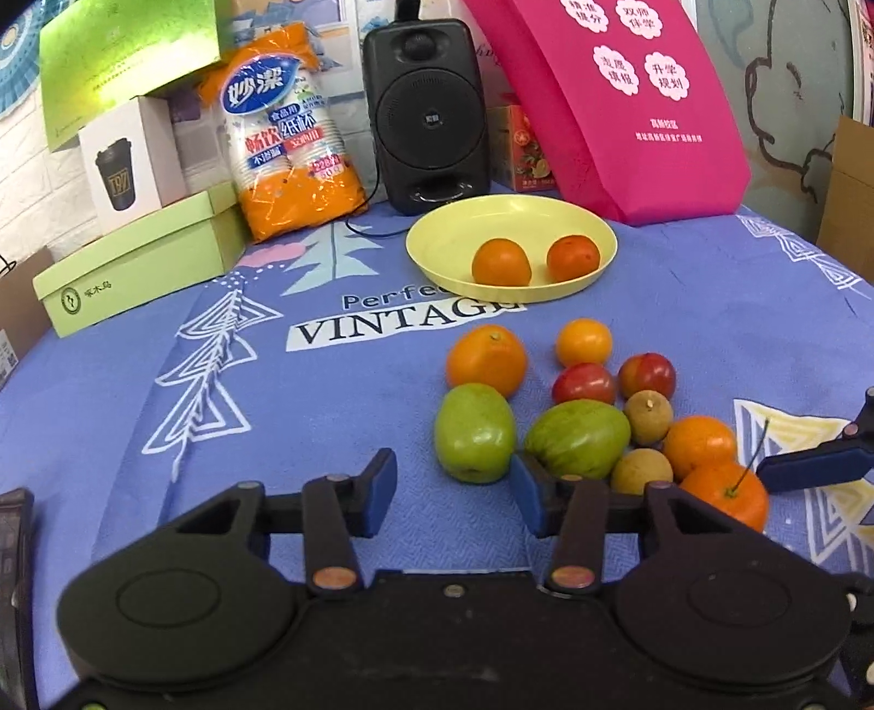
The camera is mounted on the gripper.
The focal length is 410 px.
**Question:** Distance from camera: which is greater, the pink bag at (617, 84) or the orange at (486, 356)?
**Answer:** pink bag

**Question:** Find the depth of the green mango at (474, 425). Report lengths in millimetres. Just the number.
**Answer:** 158

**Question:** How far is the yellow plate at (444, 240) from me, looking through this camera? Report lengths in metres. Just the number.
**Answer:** 0.371

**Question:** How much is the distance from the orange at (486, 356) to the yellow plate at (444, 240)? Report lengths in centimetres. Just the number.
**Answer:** 20.6

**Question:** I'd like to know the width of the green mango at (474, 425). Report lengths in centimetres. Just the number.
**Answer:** 3.4

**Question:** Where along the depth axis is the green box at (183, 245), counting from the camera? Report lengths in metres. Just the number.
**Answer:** 0.346

